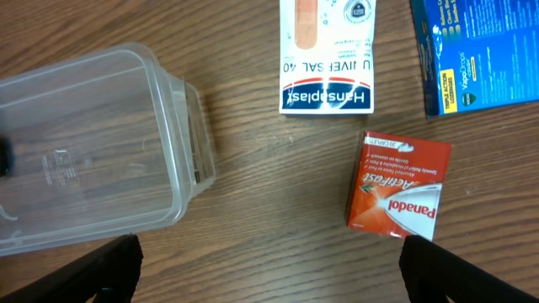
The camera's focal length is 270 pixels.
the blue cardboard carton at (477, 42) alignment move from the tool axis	165 millimeters right, 60 millimeters up
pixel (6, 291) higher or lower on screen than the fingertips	lower
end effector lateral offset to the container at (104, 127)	187 millimeters left
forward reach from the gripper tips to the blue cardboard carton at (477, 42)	159 millimeters
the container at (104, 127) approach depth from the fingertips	219 millimeters
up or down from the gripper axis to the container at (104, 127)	down
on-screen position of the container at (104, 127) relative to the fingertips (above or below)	above
